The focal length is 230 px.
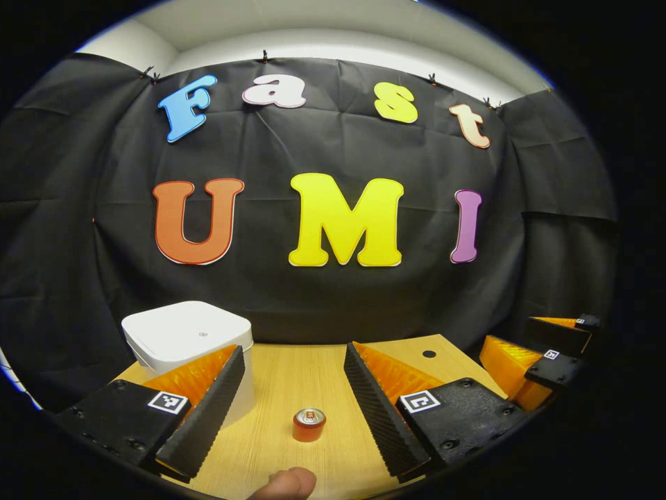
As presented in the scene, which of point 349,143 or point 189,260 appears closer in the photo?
point 189,260

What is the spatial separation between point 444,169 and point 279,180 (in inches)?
21.98

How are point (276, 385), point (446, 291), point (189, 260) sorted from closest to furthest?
point (276, 385) → point (189, 260) → point (446, 291)

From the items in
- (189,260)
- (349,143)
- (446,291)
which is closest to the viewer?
(189,260)

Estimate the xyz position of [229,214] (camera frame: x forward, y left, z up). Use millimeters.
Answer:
(580, 294, 117)

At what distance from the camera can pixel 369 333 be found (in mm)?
718

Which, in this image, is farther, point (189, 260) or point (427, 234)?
point (427, 234)

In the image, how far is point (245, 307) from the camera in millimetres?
602

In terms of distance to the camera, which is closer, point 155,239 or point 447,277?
point 155,239

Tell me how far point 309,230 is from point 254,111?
0.509 m

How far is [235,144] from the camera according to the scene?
58.3 cm

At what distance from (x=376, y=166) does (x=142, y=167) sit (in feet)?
2.605

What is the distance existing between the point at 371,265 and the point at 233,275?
0.404 meters

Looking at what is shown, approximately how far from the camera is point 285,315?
0.631m

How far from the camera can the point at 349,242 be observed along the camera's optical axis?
626 millimetres

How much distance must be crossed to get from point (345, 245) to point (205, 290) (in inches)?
17.43

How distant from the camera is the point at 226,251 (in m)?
0.583

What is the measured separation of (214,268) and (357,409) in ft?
1.934

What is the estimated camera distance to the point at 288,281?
2.017 feet

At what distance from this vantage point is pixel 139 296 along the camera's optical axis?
0.528 meters

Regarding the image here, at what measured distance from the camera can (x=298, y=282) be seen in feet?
2.030

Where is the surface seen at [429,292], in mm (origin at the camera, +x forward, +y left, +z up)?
(697, -332, -157)

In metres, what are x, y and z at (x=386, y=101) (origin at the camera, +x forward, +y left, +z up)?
(0.639, -0.229, 0.623)
